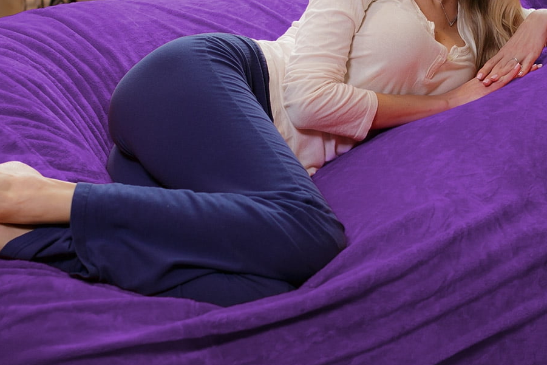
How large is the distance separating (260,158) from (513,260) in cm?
43

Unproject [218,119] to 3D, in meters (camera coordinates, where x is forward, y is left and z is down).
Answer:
(1.96, 0.09, -0.10)

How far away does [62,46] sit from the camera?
7.78 ft

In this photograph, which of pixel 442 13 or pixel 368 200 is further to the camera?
pixel 442 13

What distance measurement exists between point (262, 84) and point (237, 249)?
516 mm

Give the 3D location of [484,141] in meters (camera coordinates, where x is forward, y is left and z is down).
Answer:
(1.92, -0.33, -0.06)

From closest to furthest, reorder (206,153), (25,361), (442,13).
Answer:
1. (25,361)
2. (206,153)
3. (442,13)

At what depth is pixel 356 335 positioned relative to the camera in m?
1.69

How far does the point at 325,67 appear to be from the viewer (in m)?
2.15

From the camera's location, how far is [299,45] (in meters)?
2.18

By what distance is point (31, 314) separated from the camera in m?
1.66

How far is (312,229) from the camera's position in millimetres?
1789

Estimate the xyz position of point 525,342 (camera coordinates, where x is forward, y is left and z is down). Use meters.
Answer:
(1.73, -0.36, 0.23)

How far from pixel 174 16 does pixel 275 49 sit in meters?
0.41

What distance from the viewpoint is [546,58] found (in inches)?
93.8

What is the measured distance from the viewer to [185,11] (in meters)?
2.62

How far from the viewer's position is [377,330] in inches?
66.6

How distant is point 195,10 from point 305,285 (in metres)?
1.04

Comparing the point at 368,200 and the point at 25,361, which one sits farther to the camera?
the point at 368,200

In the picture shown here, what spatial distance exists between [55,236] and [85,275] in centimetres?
7

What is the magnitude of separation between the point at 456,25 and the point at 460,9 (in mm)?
31

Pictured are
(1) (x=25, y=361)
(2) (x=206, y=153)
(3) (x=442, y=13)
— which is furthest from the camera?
(3) (x=442, y=13)

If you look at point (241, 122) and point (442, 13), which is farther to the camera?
point (442, 13)
